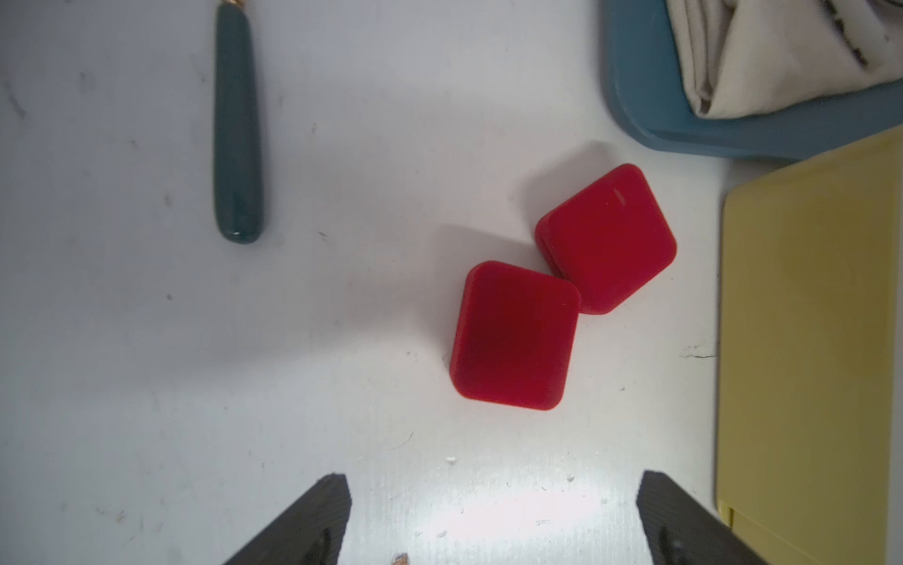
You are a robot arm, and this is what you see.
Holding the beige cloth napkin at (763, 53) in place, does the gripper have to shift left to align with it horizontally?
Answer:
no
If the gripper stays put, does the red box at (606, 244) need to shift left to align with it?
Answer:
yes
Tell me which way the teal handle at (236, 126) should move sideways to be centred in the frame.
Answer:
right
